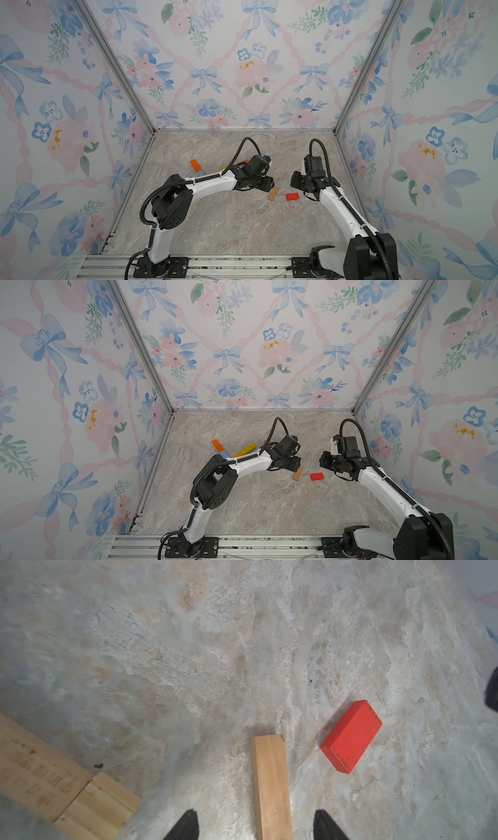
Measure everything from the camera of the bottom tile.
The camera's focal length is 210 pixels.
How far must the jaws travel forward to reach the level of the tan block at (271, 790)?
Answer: 5.1 centimeters forward.
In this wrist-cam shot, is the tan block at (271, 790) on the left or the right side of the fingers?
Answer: My answer: right.
